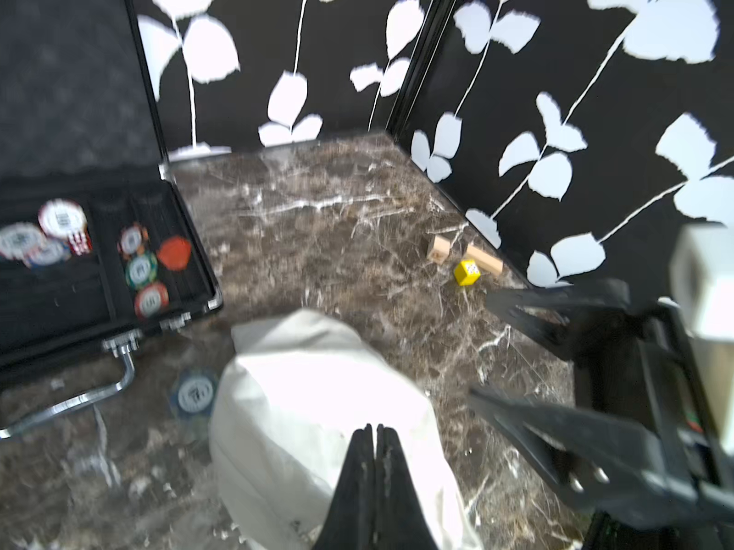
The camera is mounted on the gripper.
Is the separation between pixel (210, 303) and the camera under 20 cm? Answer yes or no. No.
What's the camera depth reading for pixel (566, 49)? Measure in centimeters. 48.4
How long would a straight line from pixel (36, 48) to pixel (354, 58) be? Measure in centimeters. 45.2
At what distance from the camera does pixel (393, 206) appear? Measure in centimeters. 59.6
